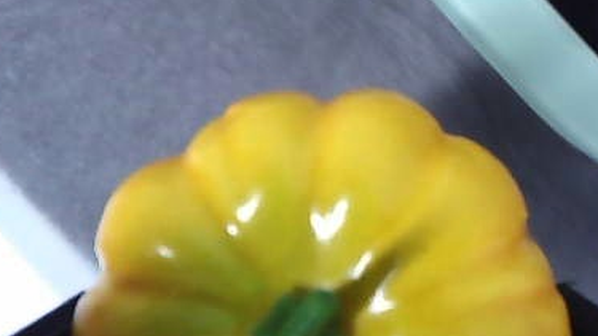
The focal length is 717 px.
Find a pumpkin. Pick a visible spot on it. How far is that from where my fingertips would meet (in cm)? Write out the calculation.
Where the fingertips would meet: at (326, 313), depth ≈ 12.3 cm
Pumpkin: at (326, 303), depth ≈ 9.1 cm
Ahead = object depth − fingertip depth = 9.1 − 12.3 = -3.2 cm
Right of the fingertips ≈ 0.0 cm
Down from the fingertips ≈ -0.9 cm
Total distance = √(ahead² + right² + down²) = √((-3.2)² + 0.0² + (-0.9)²) = 3.3 cm
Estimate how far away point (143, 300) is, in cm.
9.6
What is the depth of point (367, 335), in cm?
9.3
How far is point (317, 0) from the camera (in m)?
0.237
